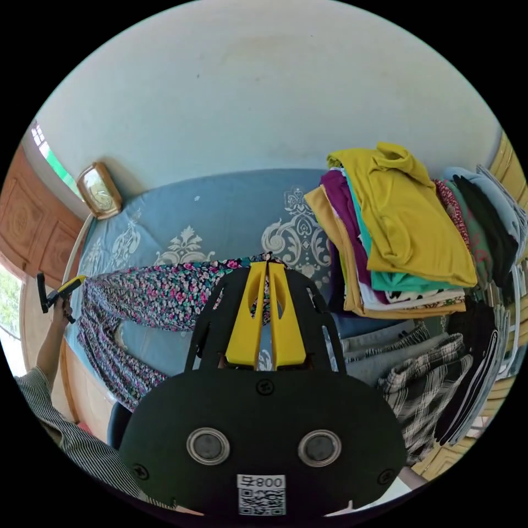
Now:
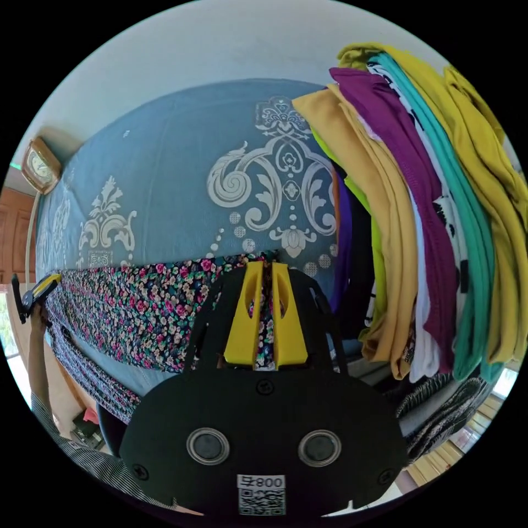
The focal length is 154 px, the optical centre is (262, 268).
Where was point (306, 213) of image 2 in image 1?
[314, 256]
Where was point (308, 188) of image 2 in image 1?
[314, 242]
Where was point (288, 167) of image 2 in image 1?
[303, 232]
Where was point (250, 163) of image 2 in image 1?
[283, 230]
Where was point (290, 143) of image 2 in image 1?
[304, 218]
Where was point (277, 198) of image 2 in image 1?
[298, 249]
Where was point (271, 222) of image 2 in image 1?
[296, 261]
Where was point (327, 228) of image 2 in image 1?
[326, 263]
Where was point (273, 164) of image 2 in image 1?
[295, 231]
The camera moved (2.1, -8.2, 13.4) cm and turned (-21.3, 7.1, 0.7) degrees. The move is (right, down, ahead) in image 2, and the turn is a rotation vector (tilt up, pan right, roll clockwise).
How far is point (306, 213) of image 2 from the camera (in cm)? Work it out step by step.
Match in image 1: (314, 256)
Lens distortion: small
With the camera's turn undone = (314, 256) rotated by (21.3, -7.1, -0.7) degrees = (297, 195)
Parallax in y = 195 - 213 = -18 px
Pixels from centre = 195 - 268 = -73 px
Depth = (focal length * move down - pixels from centre * move ahead) / parallax = (154 * (-8.2) - (-73) * 13.4) / (-18) = (-1262.8 - (-978.2)) / (-18) = -284.6 / (-18) = 15.8 cm
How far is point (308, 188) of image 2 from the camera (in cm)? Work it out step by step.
Match in image 1: (314, 242)
Lens distortion: too large to triangulate
Depth by eye ~ 16.0 cm
